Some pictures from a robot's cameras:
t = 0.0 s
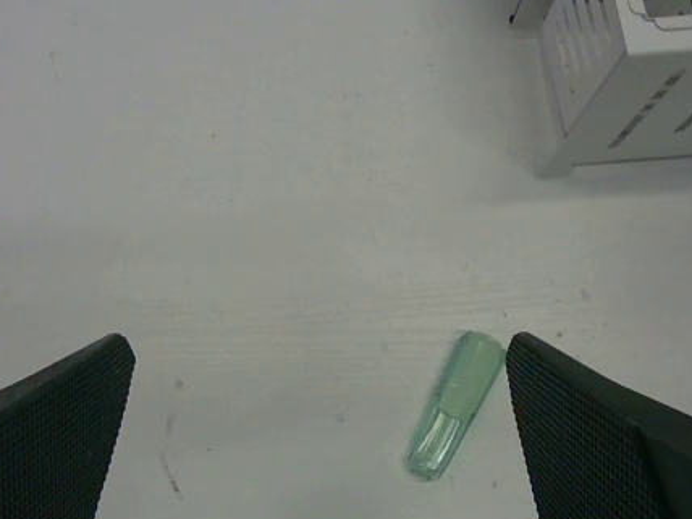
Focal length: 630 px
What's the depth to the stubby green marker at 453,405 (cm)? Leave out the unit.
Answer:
34.0
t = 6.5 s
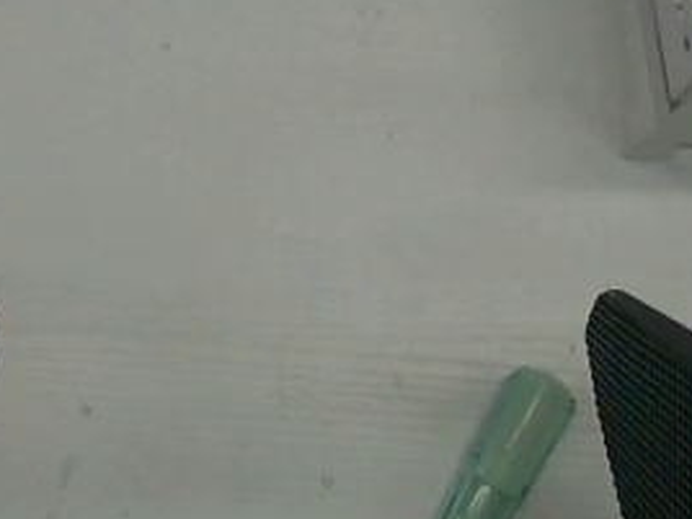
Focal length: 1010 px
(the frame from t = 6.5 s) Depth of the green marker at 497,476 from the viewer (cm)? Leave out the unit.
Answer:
37.5
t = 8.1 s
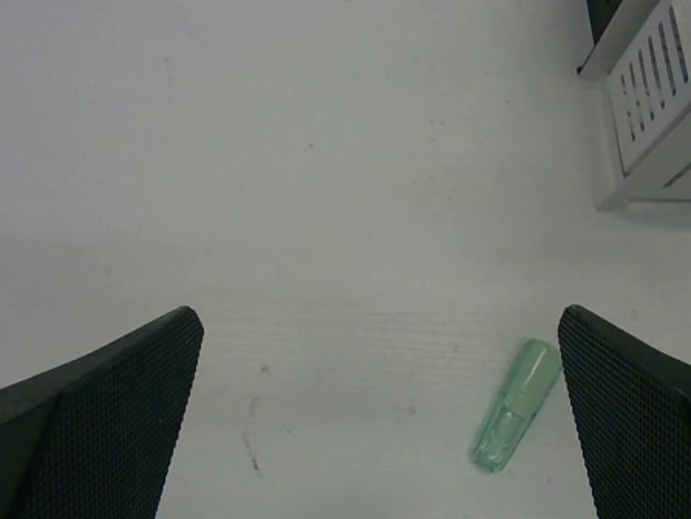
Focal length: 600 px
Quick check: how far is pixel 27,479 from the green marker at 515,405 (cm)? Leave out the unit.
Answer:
30.6
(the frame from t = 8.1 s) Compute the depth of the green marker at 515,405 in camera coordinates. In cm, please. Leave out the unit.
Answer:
35.2
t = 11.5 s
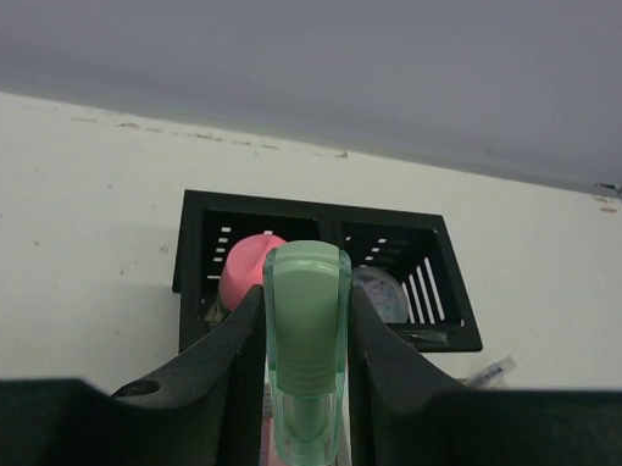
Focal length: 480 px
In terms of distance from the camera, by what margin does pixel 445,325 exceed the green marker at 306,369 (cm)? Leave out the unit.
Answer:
15.7
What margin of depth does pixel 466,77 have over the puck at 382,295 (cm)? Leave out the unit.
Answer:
16.8
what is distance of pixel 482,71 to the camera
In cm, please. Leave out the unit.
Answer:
53.0
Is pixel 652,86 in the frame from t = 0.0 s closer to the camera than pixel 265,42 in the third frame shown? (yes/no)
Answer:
Yes
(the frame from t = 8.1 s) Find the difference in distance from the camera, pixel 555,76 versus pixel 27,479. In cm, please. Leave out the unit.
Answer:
34.8
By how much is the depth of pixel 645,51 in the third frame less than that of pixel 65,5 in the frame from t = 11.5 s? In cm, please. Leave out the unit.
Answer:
9.5
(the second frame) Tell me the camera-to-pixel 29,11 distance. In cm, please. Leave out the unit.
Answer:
41.5
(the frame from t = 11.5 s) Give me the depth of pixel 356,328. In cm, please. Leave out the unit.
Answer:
11.0
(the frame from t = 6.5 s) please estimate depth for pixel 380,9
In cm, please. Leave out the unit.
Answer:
43.9
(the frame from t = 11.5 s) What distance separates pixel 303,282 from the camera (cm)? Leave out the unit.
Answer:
13.1
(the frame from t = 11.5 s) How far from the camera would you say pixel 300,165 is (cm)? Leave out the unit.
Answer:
52.7
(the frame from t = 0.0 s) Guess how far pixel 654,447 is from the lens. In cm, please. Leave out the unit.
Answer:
8.2
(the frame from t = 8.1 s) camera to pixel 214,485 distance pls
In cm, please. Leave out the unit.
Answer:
35.2
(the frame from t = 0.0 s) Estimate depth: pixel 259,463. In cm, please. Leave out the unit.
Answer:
34.2
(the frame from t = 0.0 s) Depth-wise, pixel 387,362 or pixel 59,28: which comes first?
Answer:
pixel 387,362
